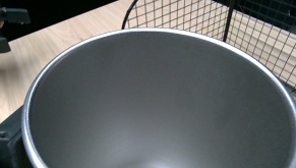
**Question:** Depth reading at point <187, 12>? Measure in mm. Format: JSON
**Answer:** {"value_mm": 527}

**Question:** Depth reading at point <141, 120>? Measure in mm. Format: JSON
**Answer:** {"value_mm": 118}

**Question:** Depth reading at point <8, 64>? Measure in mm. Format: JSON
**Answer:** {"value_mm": 441}

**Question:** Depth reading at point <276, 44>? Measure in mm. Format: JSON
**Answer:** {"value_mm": 421}

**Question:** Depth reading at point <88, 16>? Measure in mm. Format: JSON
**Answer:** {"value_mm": 558}

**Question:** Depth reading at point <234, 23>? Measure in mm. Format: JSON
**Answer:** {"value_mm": 480}

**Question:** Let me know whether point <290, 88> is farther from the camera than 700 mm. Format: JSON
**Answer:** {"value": false}

